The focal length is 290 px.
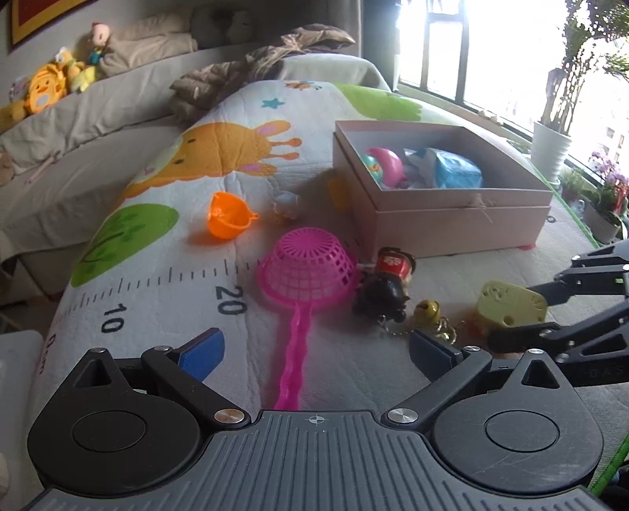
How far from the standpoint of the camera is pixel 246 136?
0.46 metres

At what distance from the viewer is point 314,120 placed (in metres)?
0.50

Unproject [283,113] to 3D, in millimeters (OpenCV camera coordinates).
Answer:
(-59, -276, 505)

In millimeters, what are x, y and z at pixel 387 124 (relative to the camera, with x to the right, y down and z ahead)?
(95, -177, 350)

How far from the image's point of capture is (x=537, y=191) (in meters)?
0.21

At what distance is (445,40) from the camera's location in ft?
7.41

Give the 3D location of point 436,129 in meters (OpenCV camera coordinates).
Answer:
(0.169, -0.181, 0.357)

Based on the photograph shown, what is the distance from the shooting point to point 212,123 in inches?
19.10

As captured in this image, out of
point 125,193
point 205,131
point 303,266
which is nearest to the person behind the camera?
point 303,266

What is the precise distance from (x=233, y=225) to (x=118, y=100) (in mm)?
1249

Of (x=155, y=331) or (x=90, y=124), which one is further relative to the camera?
(x=90, y=124)

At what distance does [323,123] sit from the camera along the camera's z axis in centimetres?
49.5

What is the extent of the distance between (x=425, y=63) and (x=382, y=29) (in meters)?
2.36

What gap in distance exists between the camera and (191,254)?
0.839ft

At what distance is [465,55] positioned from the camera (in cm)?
210.2

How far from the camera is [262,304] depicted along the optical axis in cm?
21.7

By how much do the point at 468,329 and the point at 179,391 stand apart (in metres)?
0.20

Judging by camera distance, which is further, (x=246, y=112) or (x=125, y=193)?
(x=246, y=112)

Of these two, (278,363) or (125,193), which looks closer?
(278,363)

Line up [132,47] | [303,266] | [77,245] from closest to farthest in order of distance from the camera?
[303,266], [77,245], [132,47]

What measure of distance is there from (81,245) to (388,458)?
1021 mm

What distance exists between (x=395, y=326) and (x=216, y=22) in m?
1.46

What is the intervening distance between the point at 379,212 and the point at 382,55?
125.4 centimetres
